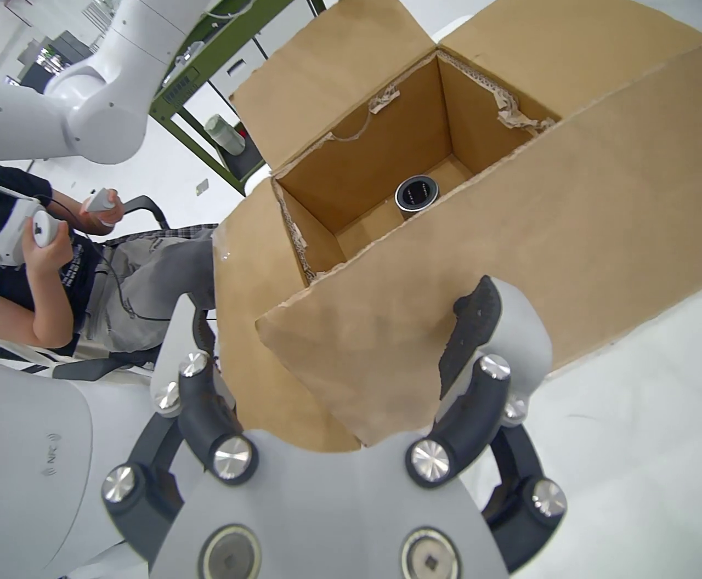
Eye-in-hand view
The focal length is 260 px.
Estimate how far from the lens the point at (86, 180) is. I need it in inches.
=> about 101.2 in
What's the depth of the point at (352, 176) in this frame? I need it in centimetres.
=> about 33.1 cm
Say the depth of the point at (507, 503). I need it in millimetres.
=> about 61 mm
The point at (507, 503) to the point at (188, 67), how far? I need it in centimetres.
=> about 85.9 cm
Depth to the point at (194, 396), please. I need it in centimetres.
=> about 7.2 cm
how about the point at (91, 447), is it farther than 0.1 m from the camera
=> yep
